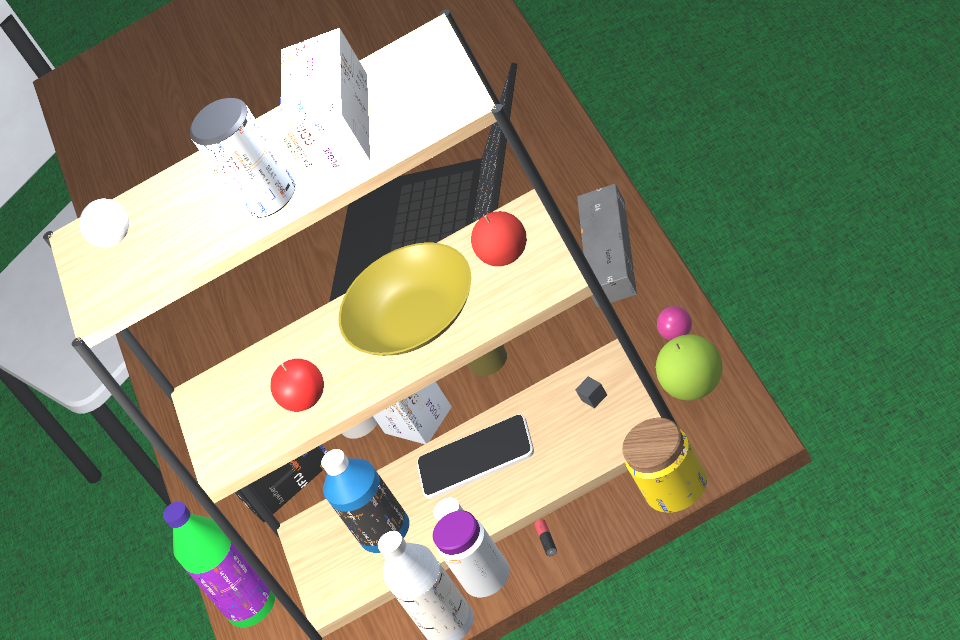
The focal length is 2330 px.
The depth of the box located at (607, 241) exceeds that of the ball located at (104, 223) by 0.55 m.
Seen from the camera, the jar located at (664, 465) lies at a depth of 2.69 m.
Seen from the camera, the spot at pixel (165, 627) lies further off than the bowl located at (405, 299) by about 1.25 m.
Measured from the camera, the spot at pixel (399, 219) sits behind the spot at pixel (422, 139) by 0.83 m.
